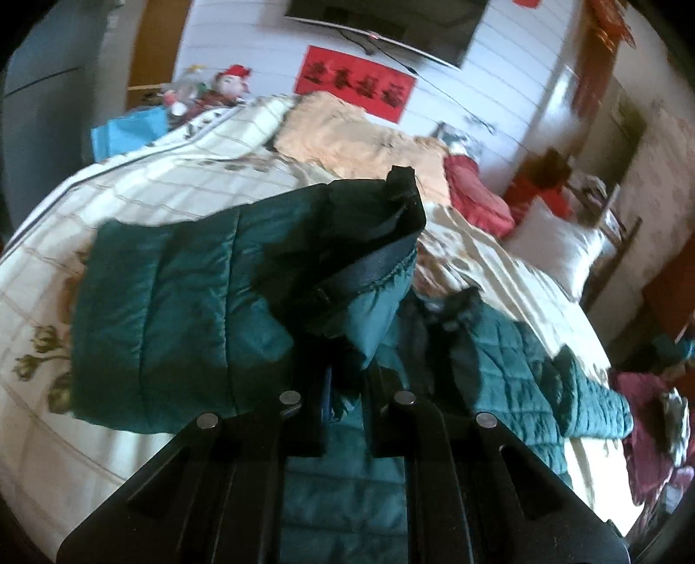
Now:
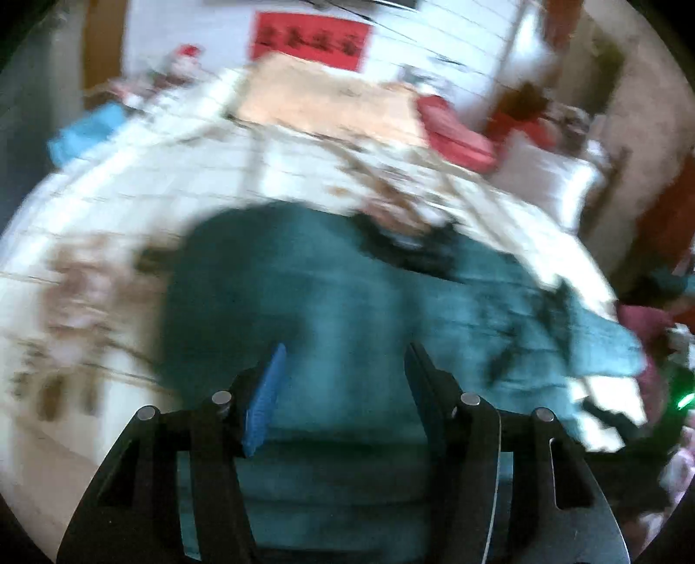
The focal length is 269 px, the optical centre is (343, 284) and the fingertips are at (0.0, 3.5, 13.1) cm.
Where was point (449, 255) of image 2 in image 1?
[470, 320]
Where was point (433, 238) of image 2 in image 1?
[456, 303]
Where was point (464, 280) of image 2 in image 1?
[479, 344]
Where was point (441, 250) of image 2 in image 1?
[463, 315]
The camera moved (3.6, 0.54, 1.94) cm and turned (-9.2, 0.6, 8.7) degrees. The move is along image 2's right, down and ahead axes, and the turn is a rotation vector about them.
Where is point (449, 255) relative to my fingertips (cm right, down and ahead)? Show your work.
In image 1: (470, 320)
Lens distortion: too large to triangulate
Estimated depth ≈ 33.1 cm
Right of the camera ≈ 13.9 cm
Down from the camera ≈ -3.7 cm
From the fingertips = (right, down, depth) - fingertips = (13.9, -3.7, 33.1) - (0.0, 3.5, 13.1) = (13.9, -7.2, 20.0) cm
If I closed now, would that point be between the fingertips? no
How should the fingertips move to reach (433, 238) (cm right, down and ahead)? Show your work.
In image 1: (456, 303)
Lens distortion: too large to triangulate
Estimated depth ≈ 34.6 cm
Right of the camera ≈ 12.2 cm
Down from the camera ≈ -6.2 cm
From the fingertips = (right, down, depth) - fingertips = (12.2, -6.2, 34.6) - (0.0, 3.5, 13.1) = (12.2, -9.7, 21.5) cm
If I closed now, would that point be between the fingertips? no
